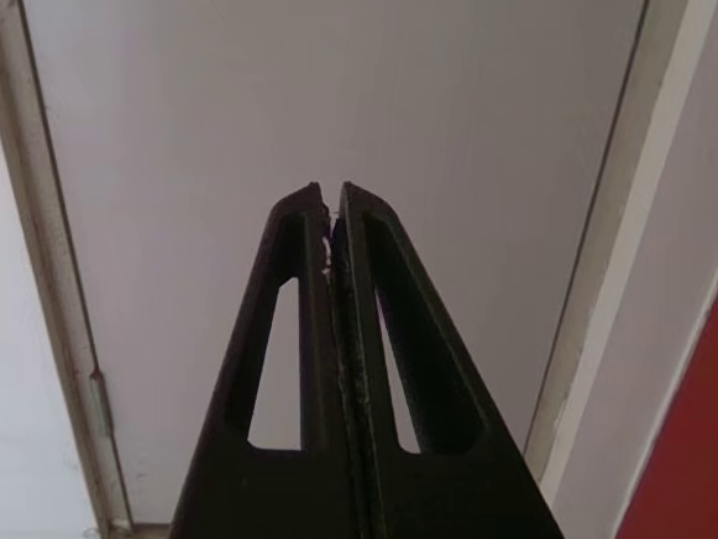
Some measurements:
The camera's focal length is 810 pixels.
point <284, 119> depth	0.720 m
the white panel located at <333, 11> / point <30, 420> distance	0.595 m
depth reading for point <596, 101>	0.739 m
